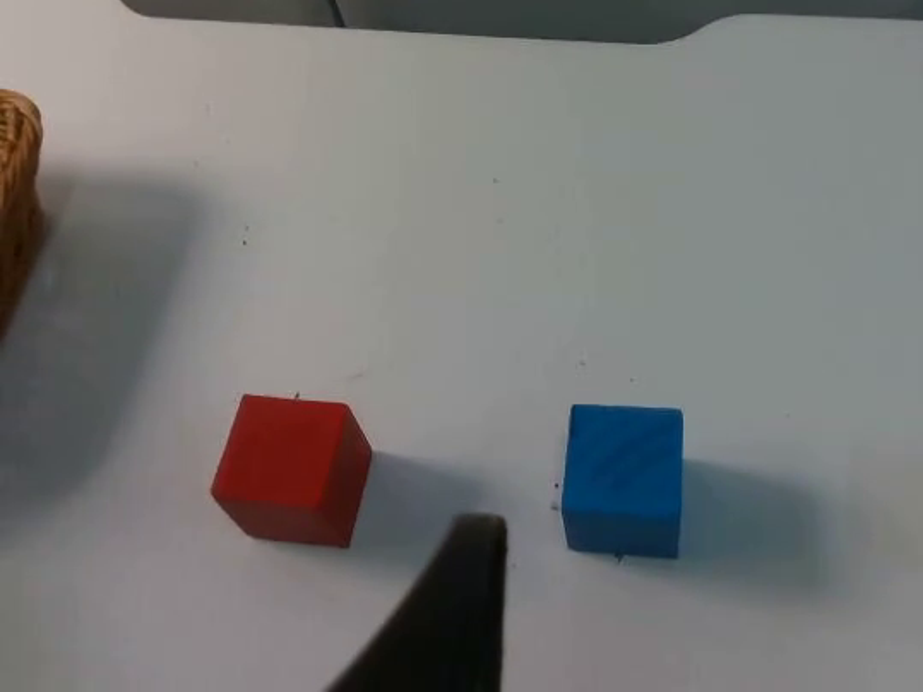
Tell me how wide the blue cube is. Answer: ~4.7 cm.
